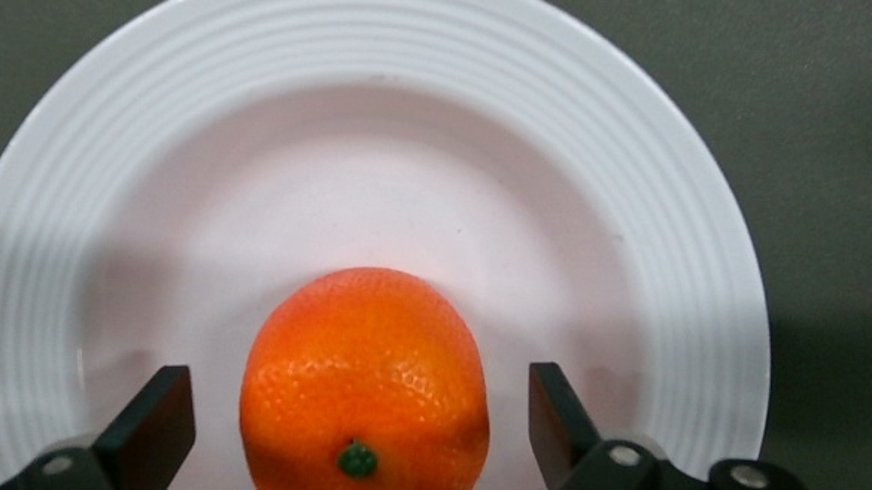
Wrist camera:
### Is the plate @ <364, 57> inside 50 millimetres of the manipulator's finger tips? (Y/N)
N

